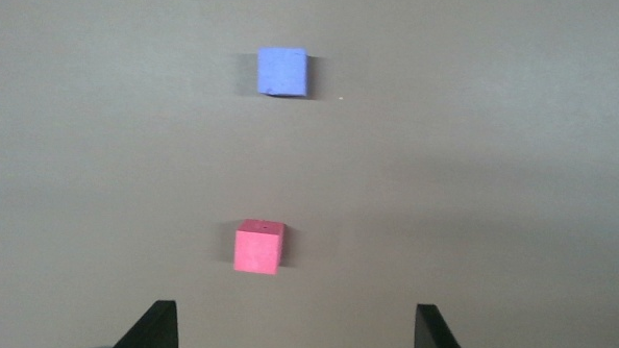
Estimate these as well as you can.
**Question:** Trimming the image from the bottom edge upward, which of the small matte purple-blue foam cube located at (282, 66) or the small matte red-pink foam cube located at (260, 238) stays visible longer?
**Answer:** the small matte purple-blue foam cube

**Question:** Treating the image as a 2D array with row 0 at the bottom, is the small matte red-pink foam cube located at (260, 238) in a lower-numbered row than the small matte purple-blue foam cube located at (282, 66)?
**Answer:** yes

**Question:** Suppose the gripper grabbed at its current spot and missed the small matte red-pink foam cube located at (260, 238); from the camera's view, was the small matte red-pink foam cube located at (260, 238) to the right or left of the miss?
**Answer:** left

